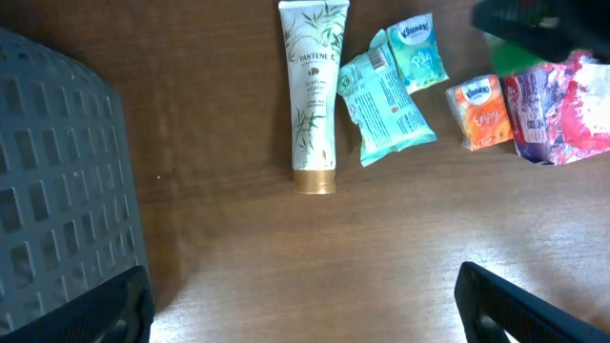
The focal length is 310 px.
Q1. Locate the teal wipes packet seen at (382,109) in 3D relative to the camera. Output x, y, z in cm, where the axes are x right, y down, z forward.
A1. 8.1, -6.7, 32.7

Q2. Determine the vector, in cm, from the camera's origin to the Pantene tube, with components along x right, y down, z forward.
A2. 0.7, -16.4, 32.9

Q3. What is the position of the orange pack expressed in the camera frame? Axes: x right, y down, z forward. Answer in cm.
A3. 18.6, -8.1, 33.7

